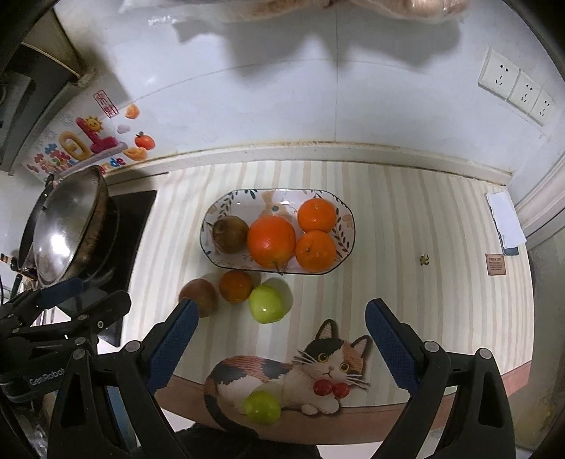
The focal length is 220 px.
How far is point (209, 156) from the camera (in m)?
0.47
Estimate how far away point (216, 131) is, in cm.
40.9
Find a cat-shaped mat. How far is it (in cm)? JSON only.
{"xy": [282, 374], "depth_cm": 30.4}
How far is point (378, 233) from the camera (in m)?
0.37
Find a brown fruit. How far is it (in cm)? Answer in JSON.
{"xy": [229, 234], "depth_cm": 34.4}
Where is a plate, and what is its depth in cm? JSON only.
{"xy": [347, 226], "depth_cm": 36.4}
